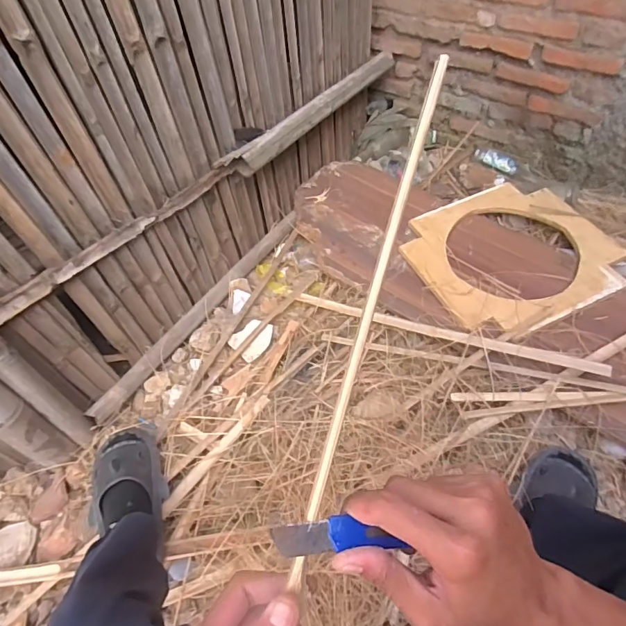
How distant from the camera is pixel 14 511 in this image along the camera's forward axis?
0.88 meters

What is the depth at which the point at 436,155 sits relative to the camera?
1551mm

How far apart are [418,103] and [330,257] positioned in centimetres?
75.1

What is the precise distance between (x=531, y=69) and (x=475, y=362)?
891mm

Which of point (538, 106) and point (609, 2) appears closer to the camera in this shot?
point (609, 2)

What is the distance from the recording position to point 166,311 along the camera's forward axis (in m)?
1.10

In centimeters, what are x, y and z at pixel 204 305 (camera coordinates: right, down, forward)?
(-28.0, -2.1, 115.4)

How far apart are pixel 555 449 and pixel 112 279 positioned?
963 mm

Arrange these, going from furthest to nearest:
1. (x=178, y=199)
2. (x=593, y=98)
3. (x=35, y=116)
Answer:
(x=593, y=98) → (x=178, y=199) → (x=35, y=116)

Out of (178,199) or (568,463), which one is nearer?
(568,463)

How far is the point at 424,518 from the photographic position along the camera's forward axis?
257 mm

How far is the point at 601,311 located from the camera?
1.04m

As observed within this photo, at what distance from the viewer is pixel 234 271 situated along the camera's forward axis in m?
1.23

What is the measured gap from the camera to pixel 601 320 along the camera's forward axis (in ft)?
3.38

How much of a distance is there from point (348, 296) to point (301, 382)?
0.28 meters

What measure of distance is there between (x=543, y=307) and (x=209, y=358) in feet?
2.60

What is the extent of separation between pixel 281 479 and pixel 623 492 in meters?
0.66

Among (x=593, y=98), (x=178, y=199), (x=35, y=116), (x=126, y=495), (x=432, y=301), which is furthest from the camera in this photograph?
(x=593, y=98)

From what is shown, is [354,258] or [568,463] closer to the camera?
[568,463]

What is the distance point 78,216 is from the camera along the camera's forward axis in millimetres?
835

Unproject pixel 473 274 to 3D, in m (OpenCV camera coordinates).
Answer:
(0.401, -0.096, 1.117)

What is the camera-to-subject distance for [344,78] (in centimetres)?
133.2

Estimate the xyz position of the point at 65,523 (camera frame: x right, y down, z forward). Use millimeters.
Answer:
(-486, 414, 878)
